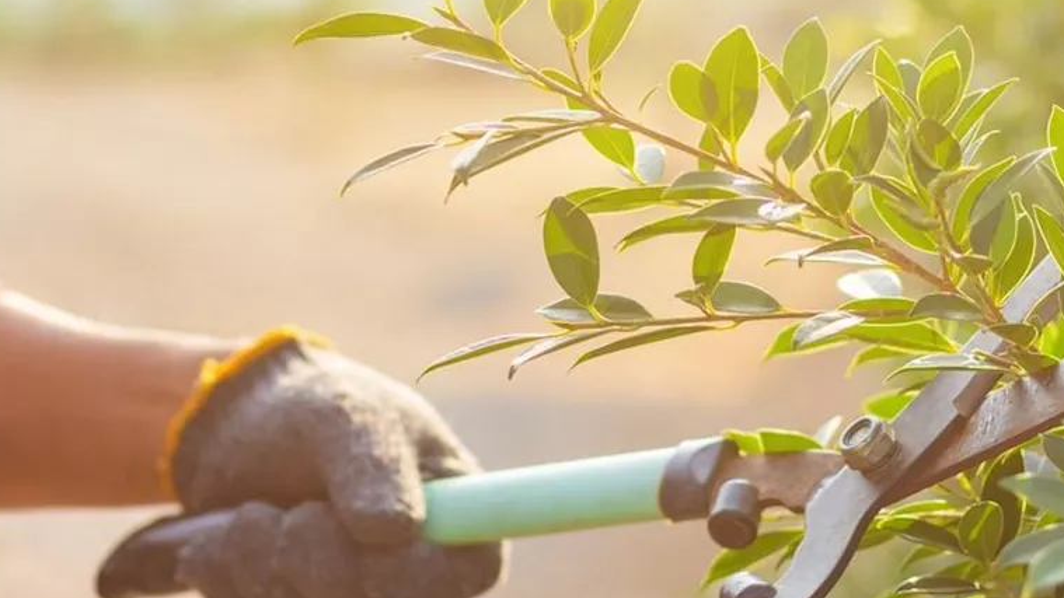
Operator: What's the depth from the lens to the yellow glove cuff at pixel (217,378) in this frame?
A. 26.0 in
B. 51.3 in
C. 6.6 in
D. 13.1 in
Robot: B. 51.3 in
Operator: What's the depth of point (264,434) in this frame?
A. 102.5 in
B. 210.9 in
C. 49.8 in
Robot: C. 49.8 in
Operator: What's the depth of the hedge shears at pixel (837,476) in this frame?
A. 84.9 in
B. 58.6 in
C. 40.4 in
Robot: C. 40.4 in
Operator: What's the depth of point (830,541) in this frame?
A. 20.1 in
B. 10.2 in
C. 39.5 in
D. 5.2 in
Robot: C. 39.5 in
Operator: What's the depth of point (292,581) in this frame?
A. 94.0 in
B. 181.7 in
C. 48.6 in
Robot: C. 48.6 in
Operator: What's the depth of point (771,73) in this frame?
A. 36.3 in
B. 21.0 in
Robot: A. 36.3 in
